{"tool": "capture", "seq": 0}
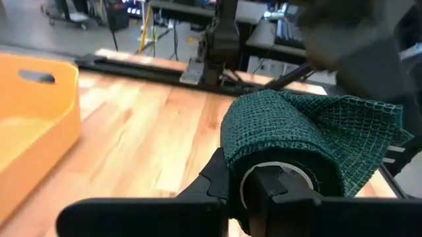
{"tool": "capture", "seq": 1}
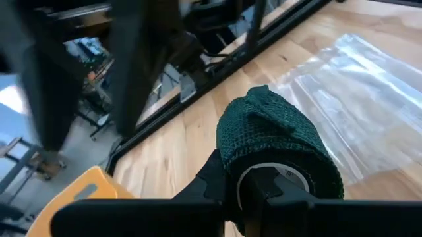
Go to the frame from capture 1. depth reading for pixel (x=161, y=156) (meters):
0.502
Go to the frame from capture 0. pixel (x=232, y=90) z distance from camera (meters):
0.574
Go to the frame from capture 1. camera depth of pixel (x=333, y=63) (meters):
0.346
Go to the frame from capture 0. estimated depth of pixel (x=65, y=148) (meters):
0.333
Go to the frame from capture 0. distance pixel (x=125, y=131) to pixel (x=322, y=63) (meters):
0.369
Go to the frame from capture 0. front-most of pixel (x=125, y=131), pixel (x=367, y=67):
pixel (x=367, y=67)
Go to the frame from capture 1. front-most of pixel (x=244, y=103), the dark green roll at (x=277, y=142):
dark green roll at (x=277, y=142)
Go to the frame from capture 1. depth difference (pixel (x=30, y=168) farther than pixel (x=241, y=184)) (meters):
3.523
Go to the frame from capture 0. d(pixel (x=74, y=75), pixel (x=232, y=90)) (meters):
0.364
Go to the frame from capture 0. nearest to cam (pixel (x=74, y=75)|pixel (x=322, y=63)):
pixel (x=322, y=63)
